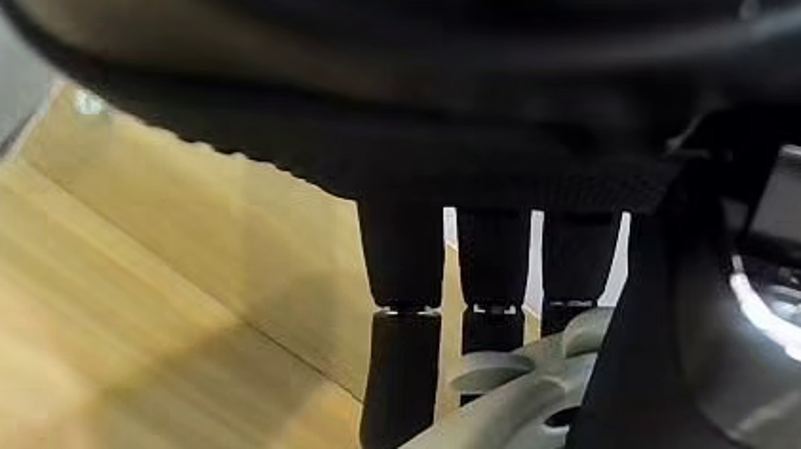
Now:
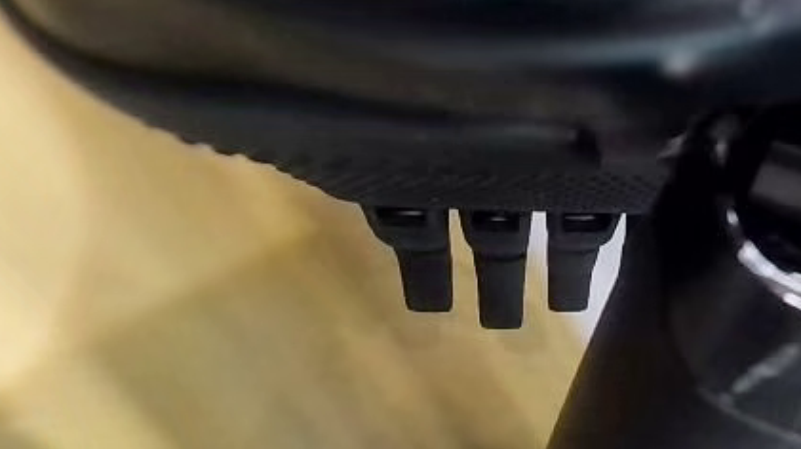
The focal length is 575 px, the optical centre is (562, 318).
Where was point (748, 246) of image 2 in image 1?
moved
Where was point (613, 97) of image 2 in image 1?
on the gripper
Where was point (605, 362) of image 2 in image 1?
on the gripper
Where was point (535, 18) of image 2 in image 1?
on the gripper
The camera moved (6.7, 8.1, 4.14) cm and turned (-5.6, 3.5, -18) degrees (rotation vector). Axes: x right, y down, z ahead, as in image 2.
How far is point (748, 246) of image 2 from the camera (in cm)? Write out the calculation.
Same point in image 1: it moved, so can't triangulate
Estimated depth ≈ 5.3 cm
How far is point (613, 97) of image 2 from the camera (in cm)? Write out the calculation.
Same point in image 1: it moves with the camera, so can't triangulate
Estimated depth ≈ 5.0 cm
